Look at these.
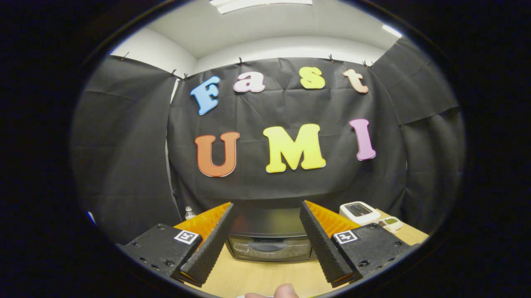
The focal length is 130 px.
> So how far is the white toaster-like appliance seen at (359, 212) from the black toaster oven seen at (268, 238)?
0.388 m
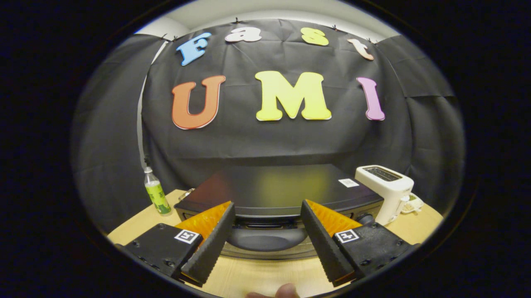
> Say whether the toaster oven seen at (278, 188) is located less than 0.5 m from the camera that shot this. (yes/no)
Yes
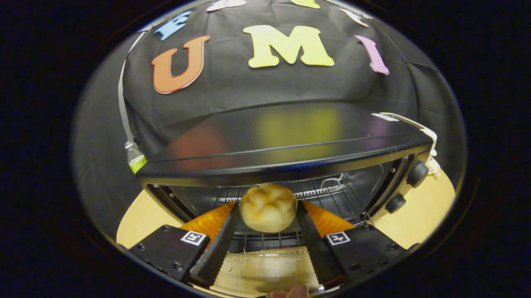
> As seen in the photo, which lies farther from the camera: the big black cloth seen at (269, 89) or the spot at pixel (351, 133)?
The big black cloth seen at (269, 89)
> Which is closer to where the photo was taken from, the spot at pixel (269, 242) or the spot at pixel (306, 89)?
The spot at pixel (269, 242)
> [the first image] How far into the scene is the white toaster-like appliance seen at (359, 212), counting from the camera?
0.400 m
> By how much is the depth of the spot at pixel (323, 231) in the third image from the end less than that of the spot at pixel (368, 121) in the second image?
0.469 m
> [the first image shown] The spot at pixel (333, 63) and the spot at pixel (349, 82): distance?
0.304 m
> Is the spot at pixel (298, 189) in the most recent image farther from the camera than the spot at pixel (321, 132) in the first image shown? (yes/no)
No
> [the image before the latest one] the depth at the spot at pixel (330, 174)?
0.279 m
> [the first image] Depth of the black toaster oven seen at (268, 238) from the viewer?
0.304 m
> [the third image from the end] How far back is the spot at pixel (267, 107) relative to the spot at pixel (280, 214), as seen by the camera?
0.337 m
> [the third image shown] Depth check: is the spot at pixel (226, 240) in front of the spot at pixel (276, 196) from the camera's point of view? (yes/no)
Yes
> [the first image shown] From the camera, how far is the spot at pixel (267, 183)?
0.739 m
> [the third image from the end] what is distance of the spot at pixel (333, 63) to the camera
0.869 m
